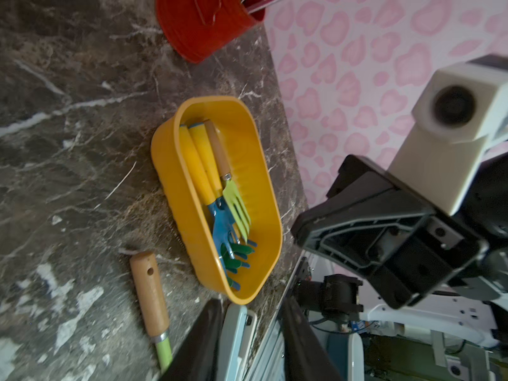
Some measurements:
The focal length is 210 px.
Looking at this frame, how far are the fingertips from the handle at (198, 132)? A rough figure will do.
238 mm
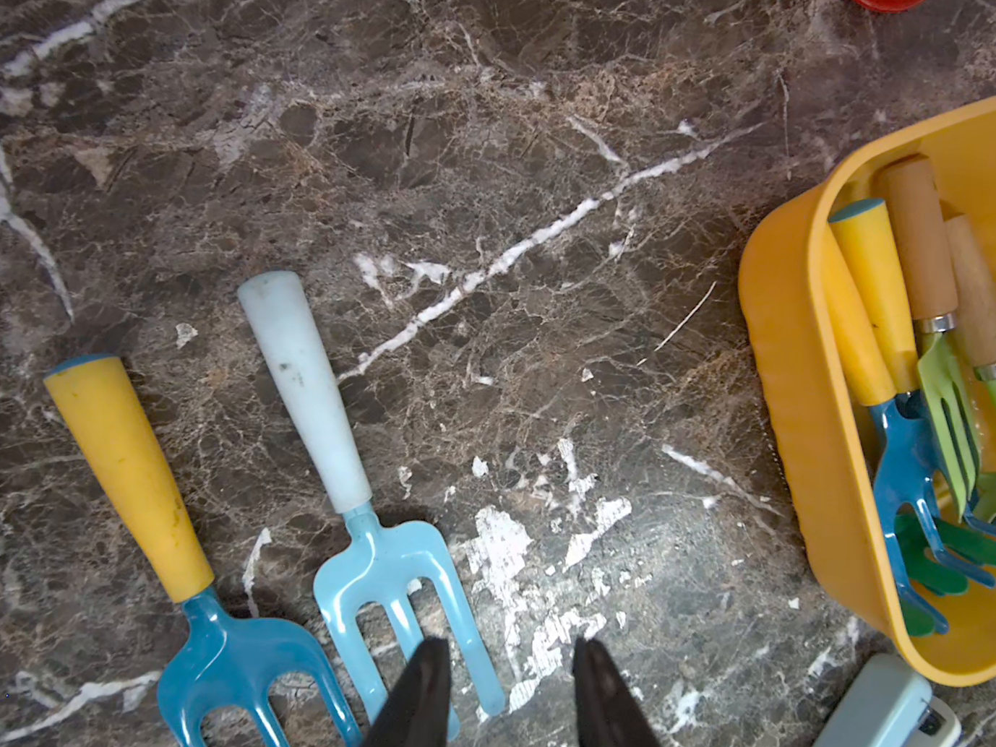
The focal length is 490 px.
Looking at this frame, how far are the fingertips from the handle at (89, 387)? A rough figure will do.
197 mm
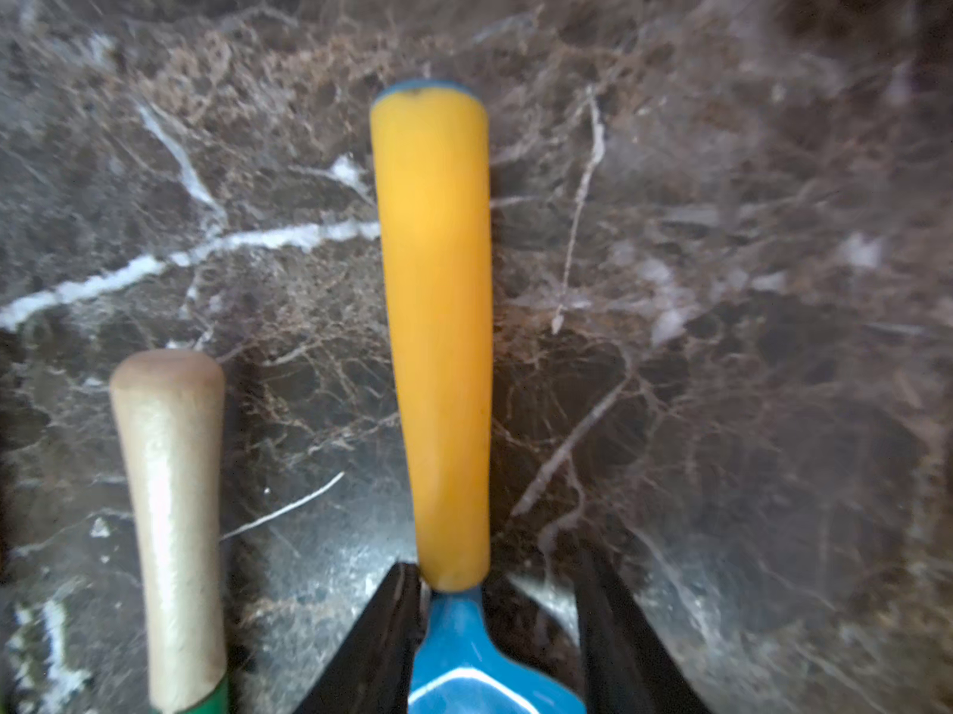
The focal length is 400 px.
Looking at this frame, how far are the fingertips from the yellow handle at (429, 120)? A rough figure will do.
97 mm
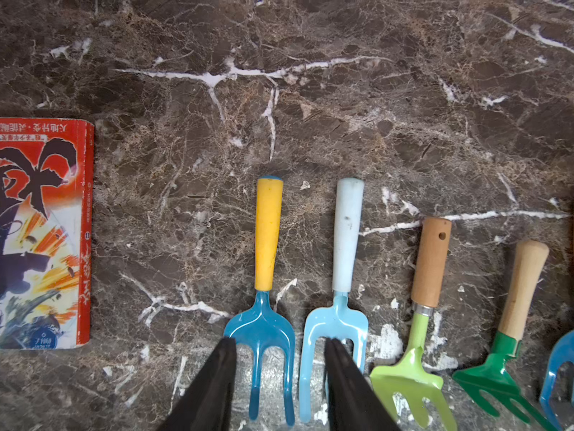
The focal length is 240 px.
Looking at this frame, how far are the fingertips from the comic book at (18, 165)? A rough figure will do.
298 mm
